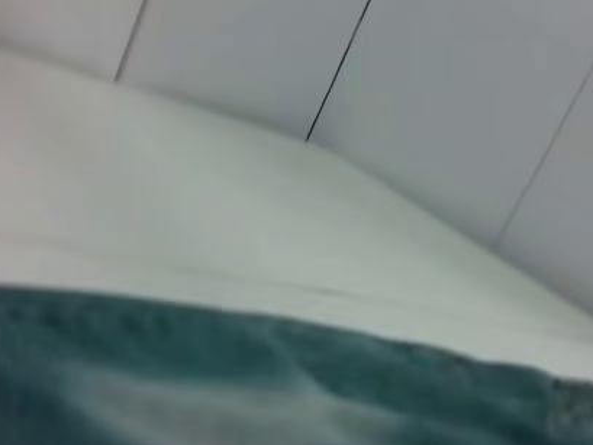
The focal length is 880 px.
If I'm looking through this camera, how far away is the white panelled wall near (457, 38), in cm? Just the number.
130.5

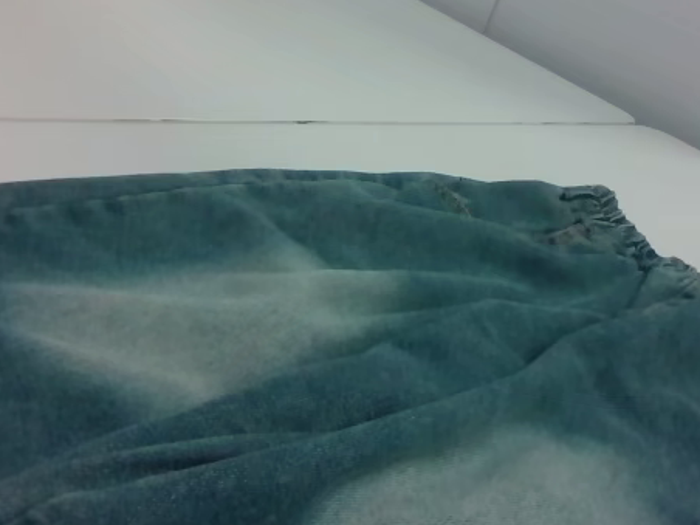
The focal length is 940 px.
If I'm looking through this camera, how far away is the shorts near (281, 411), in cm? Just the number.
29.8

